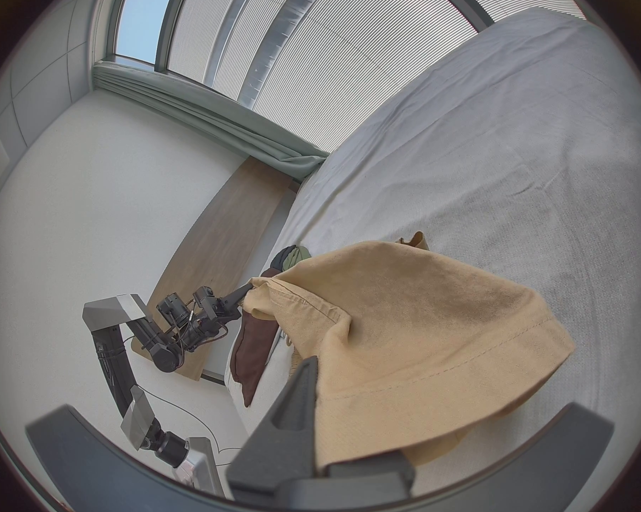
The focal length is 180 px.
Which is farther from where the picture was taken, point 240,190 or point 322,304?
point 240,190

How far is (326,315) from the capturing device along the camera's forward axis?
0.217m

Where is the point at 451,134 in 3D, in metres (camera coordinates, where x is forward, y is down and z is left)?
(0.262, -0.231, -0.245)

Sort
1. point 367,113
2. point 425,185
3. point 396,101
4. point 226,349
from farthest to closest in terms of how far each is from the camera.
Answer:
point 367,113 > point 226,349 > point 396,101 > point 425,185

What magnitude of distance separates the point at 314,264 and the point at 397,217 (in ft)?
0.554

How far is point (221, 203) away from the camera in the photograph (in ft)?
3.448

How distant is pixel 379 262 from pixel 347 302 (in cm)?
6.5

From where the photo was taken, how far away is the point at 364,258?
0.636 feet

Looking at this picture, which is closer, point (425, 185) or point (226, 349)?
point (425, 185)

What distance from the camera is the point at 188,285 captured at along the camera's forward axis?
0.820 metres

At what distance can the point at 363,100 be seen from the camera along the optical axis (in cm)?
88.0

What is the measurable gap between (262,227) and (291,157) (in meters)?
0.523

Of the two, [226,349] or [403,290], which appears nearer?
[403,290]

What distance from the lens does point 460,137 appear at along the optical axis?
0.789 feet

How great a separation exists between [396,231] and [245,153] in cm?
140.4

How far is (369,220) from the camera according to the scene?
368 millimetres

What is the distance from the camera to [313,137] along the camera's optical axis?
3.757 feet

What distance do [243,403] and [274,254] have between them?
2.158 ft

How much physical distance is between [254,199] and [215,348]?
94.7cm

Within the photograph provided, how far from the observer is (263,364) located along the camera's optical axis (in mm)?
430

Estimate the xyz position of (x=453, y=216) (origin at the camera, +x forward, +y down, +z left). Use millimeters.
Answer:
(201, -51, -169)

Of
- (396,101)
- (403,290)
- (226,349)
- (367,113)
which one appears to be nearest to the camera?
(403,290)

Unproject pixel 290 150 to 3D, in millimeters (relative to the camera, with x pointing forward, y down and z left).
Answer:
(1162, -730, 206)
